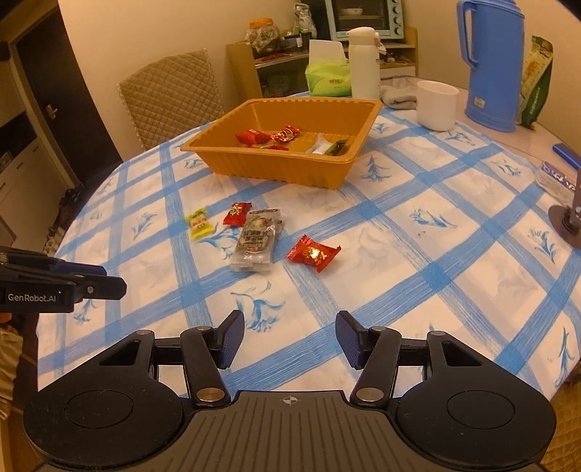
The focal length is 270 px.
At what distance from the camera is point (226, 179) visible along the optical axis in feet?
1.363

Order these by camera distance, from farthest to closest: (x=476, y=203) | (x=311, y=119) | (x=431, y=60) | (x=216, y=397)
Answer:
(x=431, y=60)
(x=311, y=119)
(x=476, y=203)
(x=216, y=397)

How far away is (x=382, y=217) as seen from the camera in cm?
30.5

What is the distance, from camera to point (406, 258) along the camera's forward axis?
0.261 m

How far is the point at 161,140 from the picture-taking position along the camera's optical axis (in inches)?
42.75

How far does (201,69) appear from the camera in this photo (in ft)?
3.188

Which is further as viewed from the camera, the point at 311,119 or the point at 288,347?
the point at 311,119

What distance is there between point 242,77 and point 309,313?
1.241 m

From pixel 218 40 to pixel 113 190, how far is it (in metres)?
1.066

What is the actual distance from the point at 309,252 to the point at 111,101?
4.647ft

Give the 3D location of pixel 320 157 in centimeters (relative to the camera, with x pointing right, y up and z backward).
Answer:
(3.4, 10.6, -29.2)

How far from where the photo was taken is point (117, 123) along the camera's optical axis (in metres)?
1.105

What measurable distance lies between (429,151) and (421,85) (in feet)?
0.516

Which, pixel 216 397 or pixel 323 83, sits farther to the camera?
pixel 323 83

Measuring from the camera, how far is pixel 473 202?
0.296m

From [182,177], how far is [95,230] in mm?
195

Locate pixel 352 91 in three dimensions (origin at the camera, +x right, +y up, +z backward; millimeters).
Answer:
(148, 374, -546)

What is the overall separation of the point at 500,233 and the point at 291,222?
26.2 cm

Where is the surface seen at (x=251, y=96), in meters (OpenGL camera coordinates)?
(-0.180, 0.722, -1.111)

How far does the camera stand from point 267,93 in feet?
4.173

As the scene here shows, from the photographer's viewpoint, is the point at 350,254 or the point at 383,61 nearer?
the point at 350,254

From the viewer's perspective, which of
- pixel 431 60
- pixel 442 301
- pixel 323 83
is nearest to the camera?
pixel 442 301

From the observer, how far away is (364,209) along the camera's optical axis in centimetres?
31.9
